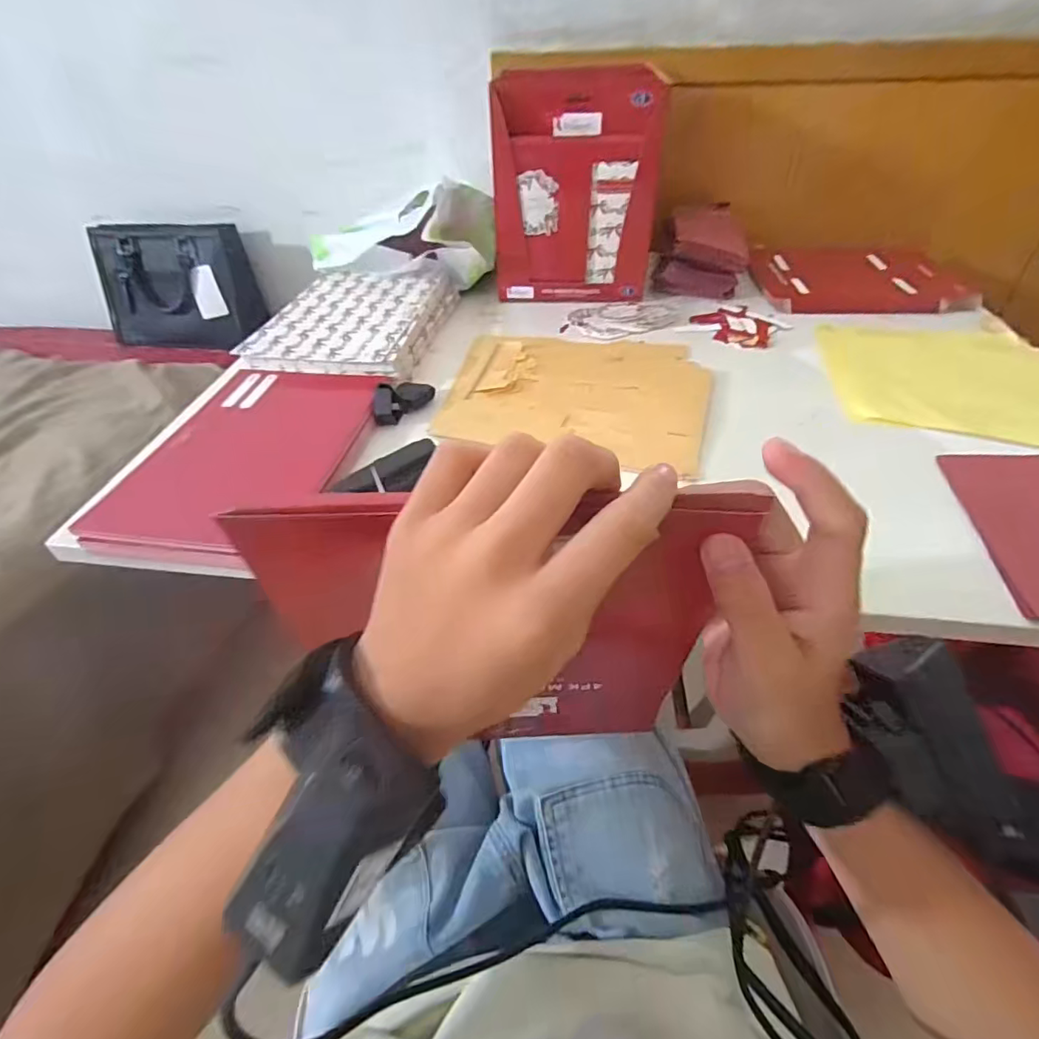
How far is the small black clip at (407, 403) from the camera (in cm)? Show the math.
Opposite edges: (372, 398), (434, 398)
Real size ≈ 6.4 cm
Apparent size = 434 − 372 = 62 px
Focal length ≈ 540 px
Distance = focal length × real size ÷ apparent size = 540 × 6.4 ÷ 62 = 55.7 cm
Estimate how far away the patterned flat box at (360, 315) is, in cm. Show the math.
Opposite edges: (249, 337), (446, 320)
Real size ≈ 25.0 cm
Apparent size = √((446 − 249)² + (337 − 320)²) = 198 px
Distance = focal length × real size ÷ apparent size = 540 × 25.0 ÷ 198 = 68.2 cm
